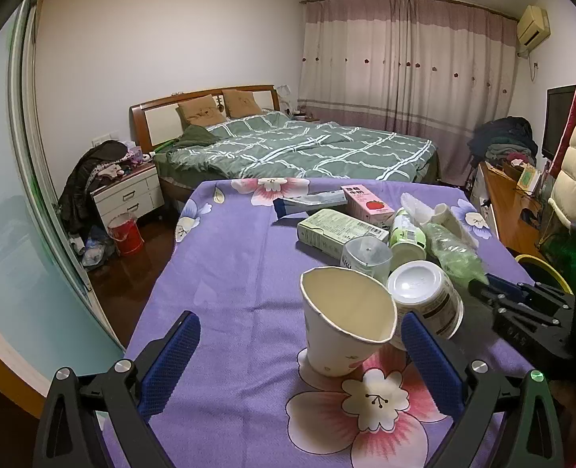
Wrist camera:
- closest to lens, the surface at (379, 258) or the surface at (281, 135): surface at (379, 258)
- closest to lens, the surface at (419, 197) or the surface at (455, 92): surface at (419, 197)
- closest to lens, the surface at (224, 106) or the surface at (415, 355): surface at (415, 355)
